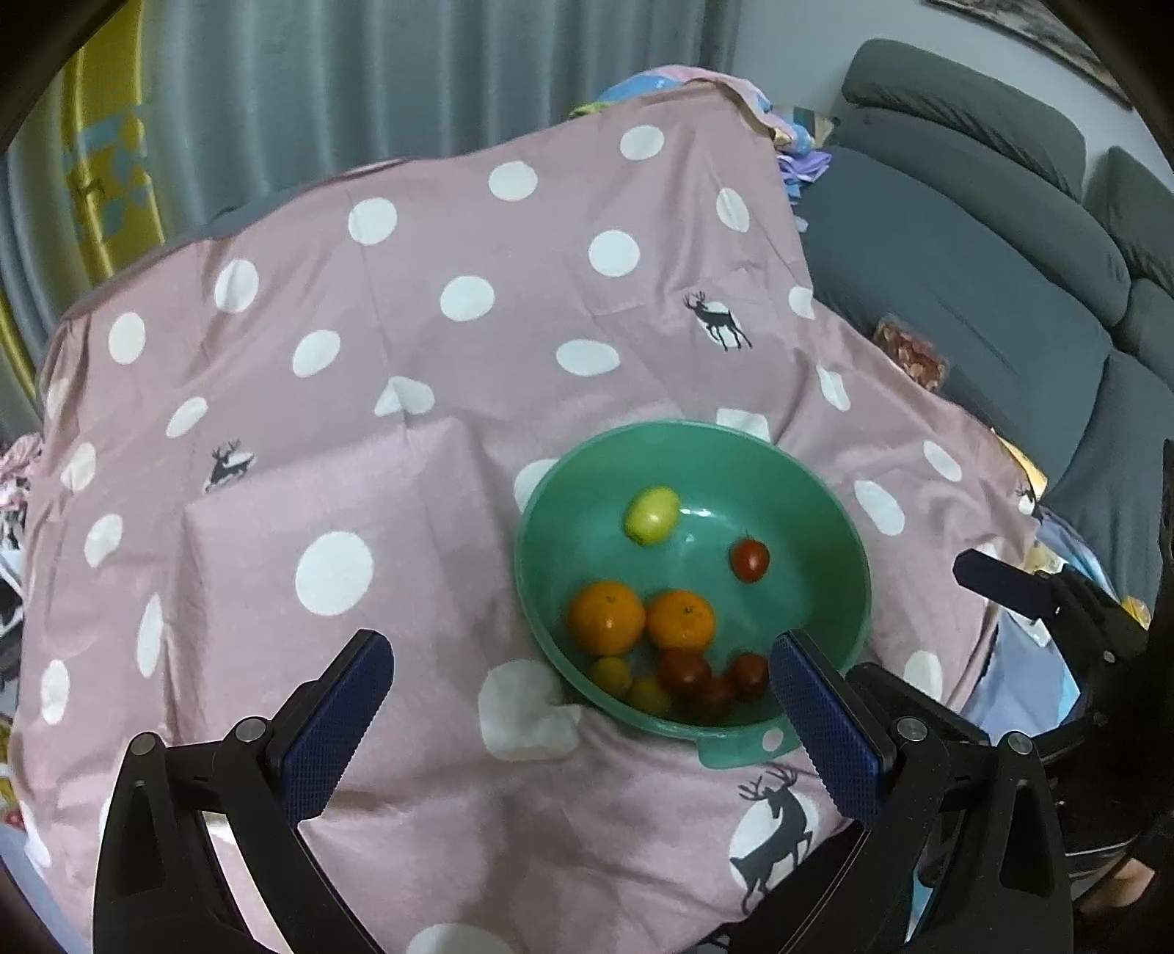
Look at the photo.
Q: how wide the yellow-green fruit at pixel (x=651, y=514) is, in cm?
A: Close to 3.5 centimetres.
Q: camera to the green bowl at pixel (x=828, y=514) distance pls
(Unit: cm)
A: The depth is 26.4 centimetres.
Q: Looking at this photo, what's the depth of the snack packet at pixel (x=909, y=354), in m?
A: 0.489 metres or so.
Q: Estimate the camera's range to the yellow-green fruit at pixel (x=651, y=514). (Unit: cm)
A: It's roughly 30.8 centimetres from the lens.
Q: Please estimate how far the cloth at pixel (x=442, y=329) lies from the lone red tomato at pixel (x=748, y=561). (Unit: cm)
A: Around 42.7 centimetres, point to point.
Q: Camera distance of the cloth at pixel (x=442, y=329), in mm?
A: Its depth is about 497 millimetres.
